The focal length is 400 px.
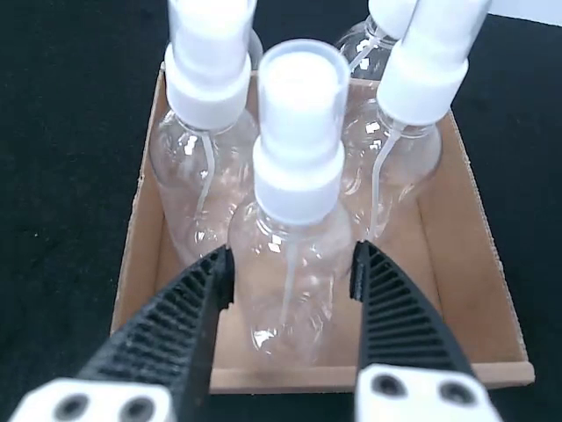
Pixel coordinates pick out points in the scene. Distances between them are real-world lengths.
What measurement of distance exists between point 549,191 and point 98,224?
274mm

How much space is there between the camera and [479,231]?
18.5cm

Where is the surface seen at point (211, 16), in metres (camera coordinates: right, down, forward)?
(-0.014, -0.041, 0.086)

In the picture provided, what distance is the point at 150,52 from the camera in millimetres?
287

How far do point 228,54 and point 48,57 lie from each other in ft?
0.79

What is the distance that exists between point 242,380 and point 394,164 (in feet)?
0.32

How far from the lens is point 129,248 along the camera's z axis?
159mm

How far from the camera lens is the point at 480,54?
0.32 meters

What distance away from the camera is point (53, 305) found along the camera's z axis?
19.4 cm

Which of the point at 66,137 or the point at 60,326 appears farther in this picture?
the point at 66,137

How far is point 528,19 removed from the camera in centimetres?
34.4

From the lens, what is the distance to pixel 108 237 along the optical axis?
0.702 ft

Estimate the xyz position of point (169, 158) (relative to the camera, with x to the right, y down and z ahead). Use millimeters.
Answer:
(-36, -16, 134)

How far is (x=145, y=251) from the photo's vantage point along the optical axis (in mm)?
182

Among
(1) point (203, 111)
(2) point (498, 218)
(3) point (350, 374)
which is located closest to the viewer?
(1) point (203, 111)

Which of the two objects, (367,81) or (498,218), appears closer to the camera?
(367,81)

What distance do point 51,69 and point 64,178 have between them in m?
0.09

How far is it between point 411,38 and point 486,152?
18.5 centimetres

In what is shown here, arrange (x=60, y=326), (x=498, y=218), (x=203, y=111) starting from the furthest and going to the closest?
(x=498, y=218) > (x=60, y=326) > (x=203, y=111)

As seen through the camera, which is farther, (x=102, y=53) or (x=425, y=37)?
(x=102, y=53)

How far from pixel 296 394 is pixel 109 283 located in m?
0.11

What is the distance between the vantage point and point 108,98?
0.26m

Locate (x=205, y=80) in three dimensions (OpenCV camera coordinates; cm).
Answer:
(-1.8, -3.1, 10.1)
